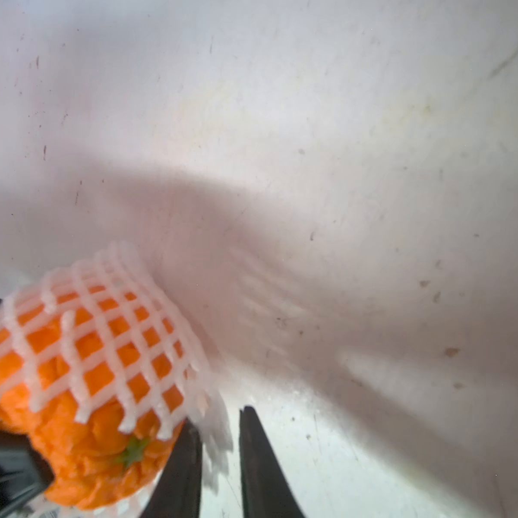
- How far is the orange seen at x=103, y=462 laterally from where the fingertips are? Reply in plain English.
- 1.4 inches to the left to line up with the orange seen at x=103, y=462.
